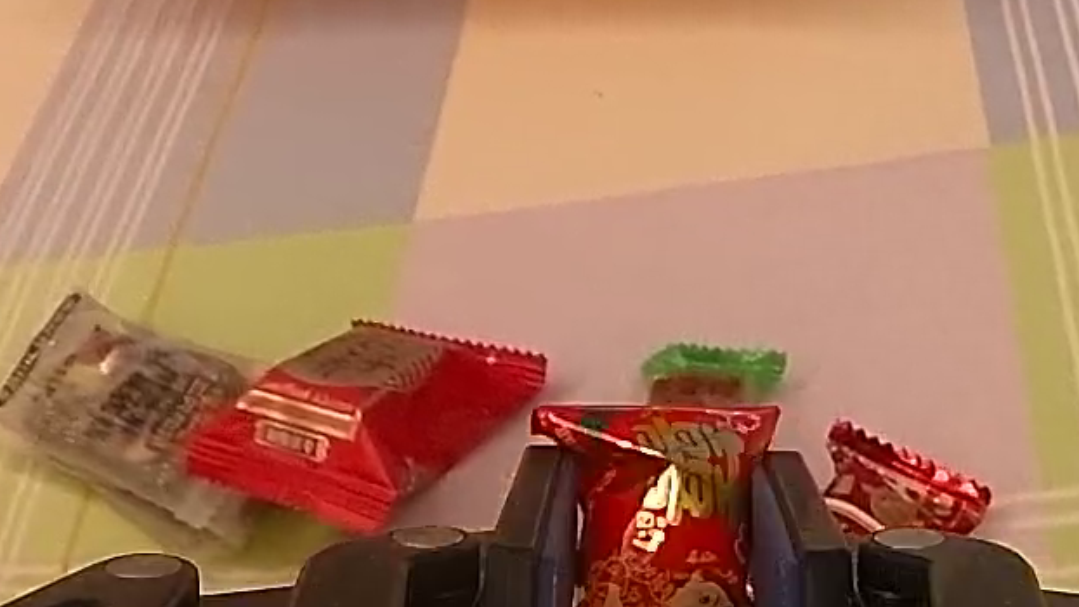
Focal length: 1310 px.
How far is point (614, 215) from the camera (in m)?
0.320
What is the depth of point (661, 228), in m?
0.315
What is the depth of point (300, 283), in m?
0.321
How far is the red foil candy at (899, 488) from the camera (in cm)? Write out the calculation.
Actual size ≈ 3.1 cm
Edge pixels: (831, 458), (977, 524)
Apparent size = √((977 − 831)² + (524 − 458)²) = 160 px
Distance from the camera = focal length × actual size ÷ apparent size = 1310 × 3.1 ÷ 160 = 25.4 cm
